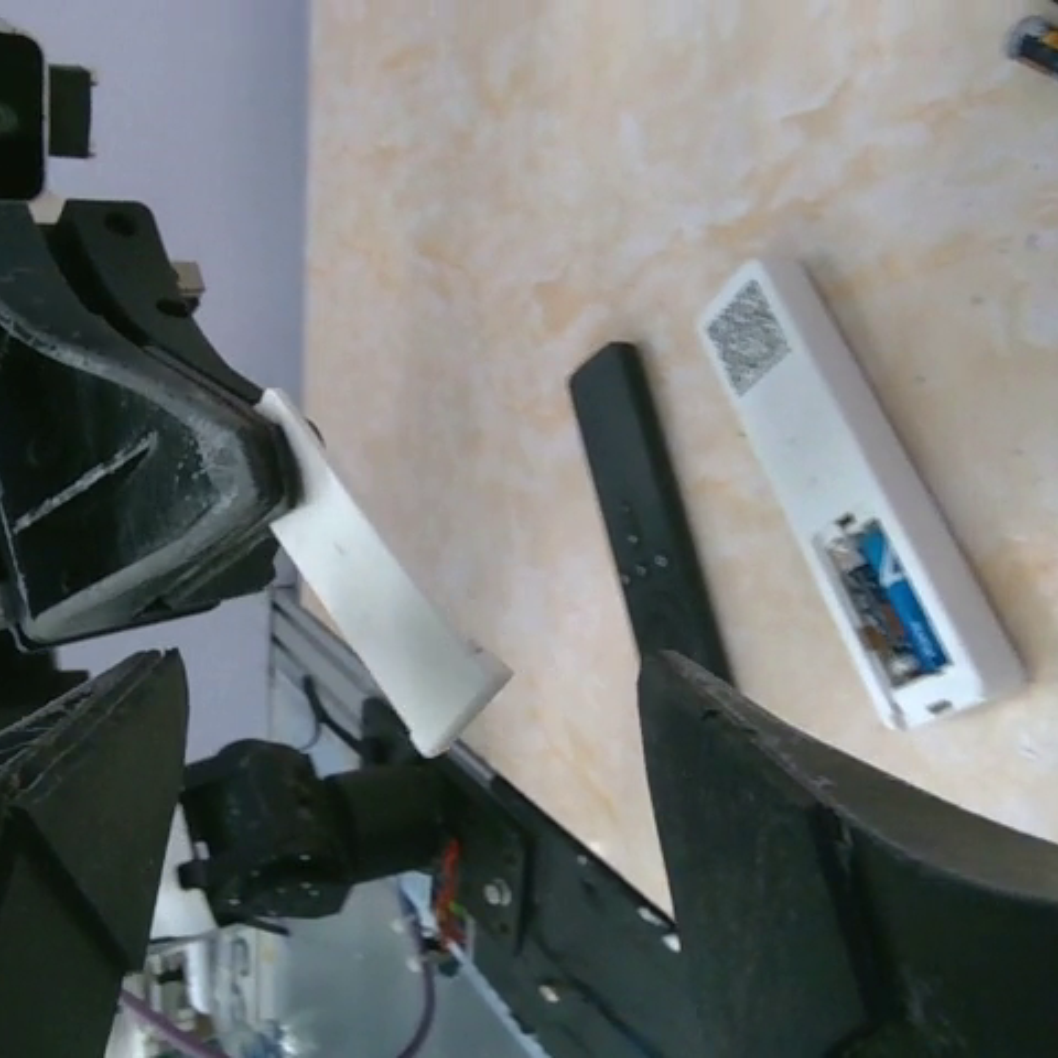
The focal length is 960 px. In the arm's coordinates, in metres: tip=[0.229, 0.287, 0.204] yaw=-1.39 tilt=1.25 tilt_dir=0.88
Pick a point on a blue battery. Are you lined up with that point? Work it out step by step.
Blue battery: at (876, 549)
Where the gripper would land if lowered vertically: (407, 666)
Gap right in the picture ≈ -0.048 m, after correcting for the viewing angle (in raw pixels, the point is right of the landing spot)
Gap up in the picture ≈ 0.010 m
Picture right, in the arm's axes = (cos(yaw), sin(yaw)) = (cos(-1.39), sin(-1.39)) = (0.180, -0.984)
Picture up, in the arm's axes = (-sin(yaw), cos(yaw)) = (0.984, 0.180)
Move = gap right × picture right + gap up × picture up = -0.048 × (0.180, -0.984) + 0.010 × (0.984, 0.180) = (0.001, 0.049) m
Goal = tip + move = (0.229, 0.287) + (0.001, 0.049) = (0.230, 0.336) m
Length of the move = √(0.001² + 0.049²) = 0.049 m
Lined up (within 0.02 m)? 0.049 ≥ 0.02, so no
